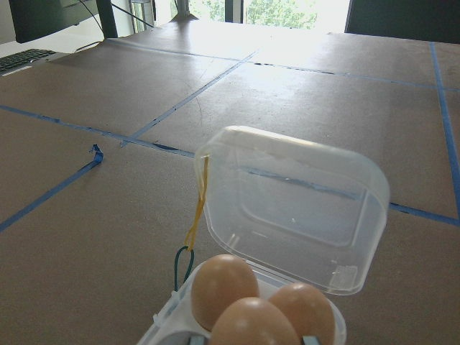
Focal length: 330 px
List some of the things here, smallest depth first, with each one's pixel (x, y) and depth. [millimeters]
1. clear plastic egg container: [175, 323]; 195 mm
2. black computer monitor: [32, 19]; 765 mm

